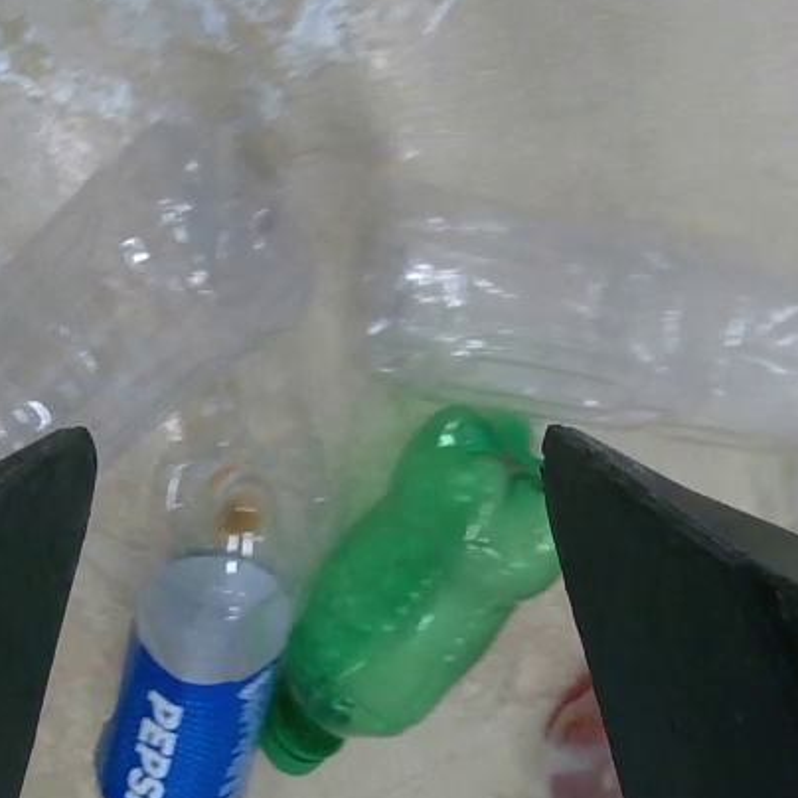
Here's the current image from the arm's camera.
Query: If the picture were mirrored vertically, on which side of the close bottle at pixel (556, 317) would the bottle cap at pixel (297, 743) show up, left or right?
Result: left
Query: In a copy of this image mirrored top-to-bottom, is the close bottle at pixel (556, 317) to the right or left of the bottle cap at pixel (297, 743)?
Result: right
Query: Which side of the photo, top or bottom, should a crop start from so that the close bottle at pixel (556, 317) disappears before the bottle cap at pixel (297, 743)?
Result: top
